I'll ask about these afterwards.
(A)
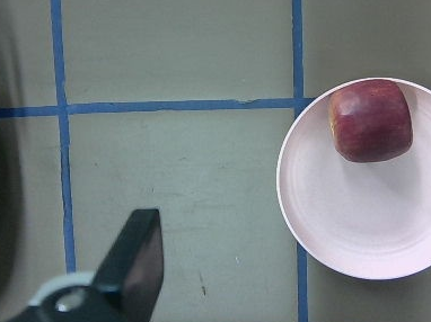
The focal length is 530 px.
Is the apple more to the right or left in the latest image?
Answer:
Right.
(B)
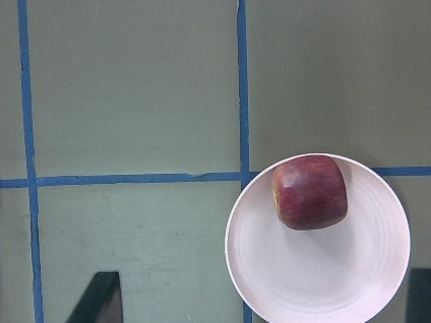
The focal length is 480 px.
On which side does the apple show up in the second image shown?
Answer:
Right.
